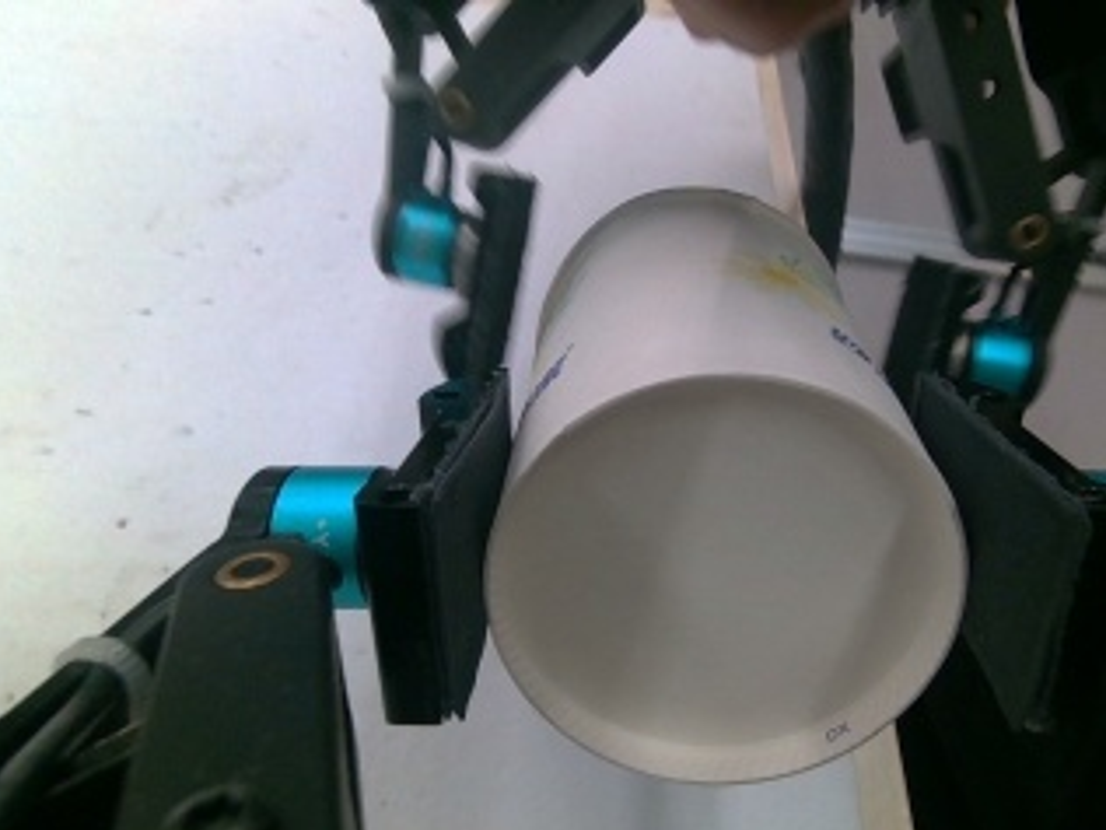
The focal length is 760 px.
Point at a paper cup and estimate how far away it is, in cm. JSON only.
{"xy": [722, 586], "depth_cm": 8.2}
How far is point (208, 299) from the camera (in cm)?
26.1
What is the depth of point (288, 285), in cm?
26.7
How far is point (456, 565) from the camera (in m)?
0.080
